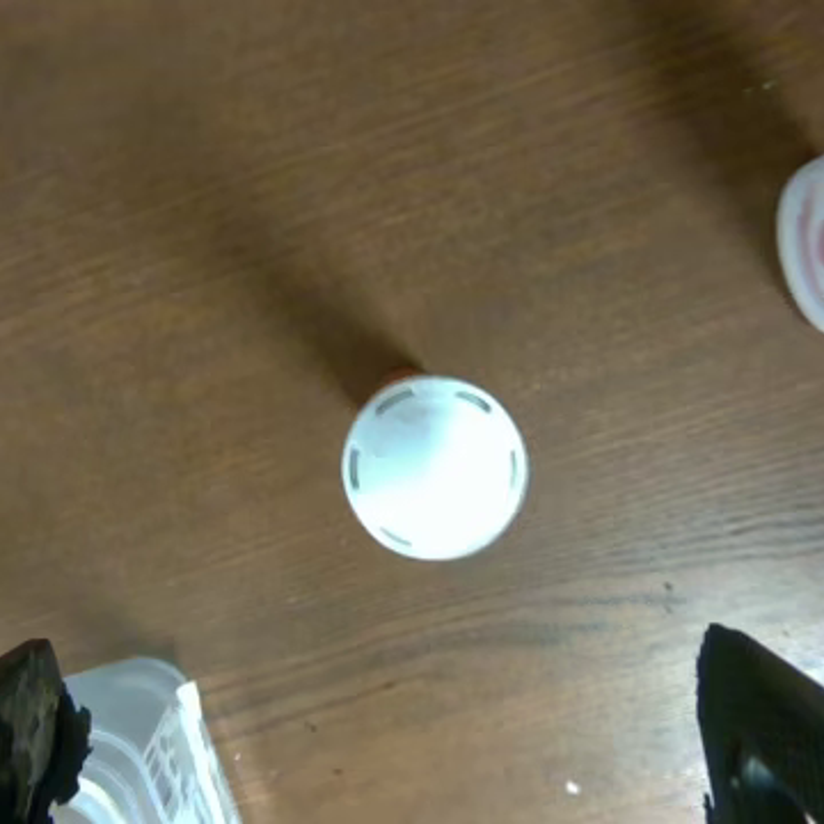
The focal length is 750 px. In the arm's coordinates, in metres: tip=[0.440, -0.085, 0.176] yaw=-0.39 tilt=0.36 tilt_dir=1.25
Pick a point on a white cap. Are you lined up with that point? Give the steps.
White cap: pixel (436, 465)
Going straight down, the gripper lands at: (366, 466)
Gap right in the image ≈ 0.015 m
Gap up in the image ≈ 0.021 m
Image right, in the arm's axes = (cos(yaw), sin(yaw)) = (cos(-0.39), sin(-0.39)) = (0.925, -0.380)
Image up, in the arm's axes = (-sin(yaw), cos(yaw)) = (0.380, 0.925)
Move = gap right · image right + gap up · image up = 0.015 · (0.925, -0.380) + 0.021 · (0.380, 0.925) = (0.022, 0.014) m
Goal = tip + move = (0.440, -0.085) + (0.022, 0.014) = (0.462, -0.071) m
Length of the move = √(0.022² + 0.014²) = 0.026 m
Lined up (within 0.02 m)? 0.026 ≥ 0.02, so no
